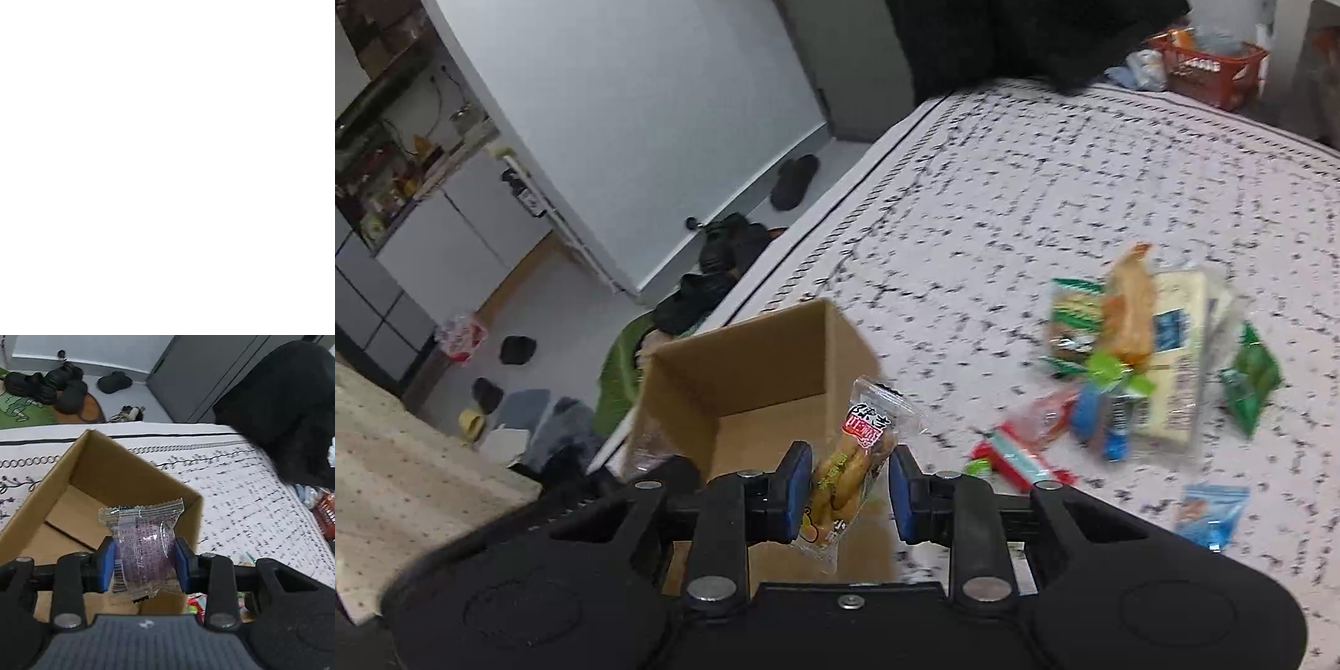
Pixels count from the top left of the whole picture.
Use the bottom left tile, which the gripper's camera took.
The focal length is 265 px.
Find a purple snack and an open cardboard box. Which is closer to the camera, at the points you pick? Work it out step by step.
Purple snack: pixel (142, 549), depth ≈ 13.8 cm
Open cardboard box: pixel (62, 523), depth ≈ 29.0 cm
Depths: 13.8 < 29.0
Closer to the camera: purple snack
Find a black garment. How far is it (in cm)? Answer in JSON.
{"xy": [293, 410], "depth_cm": 58.1}
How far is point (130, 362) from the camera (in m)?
1.487
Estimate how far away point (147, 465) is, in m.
0.287
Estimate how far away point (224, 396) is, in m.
0.946
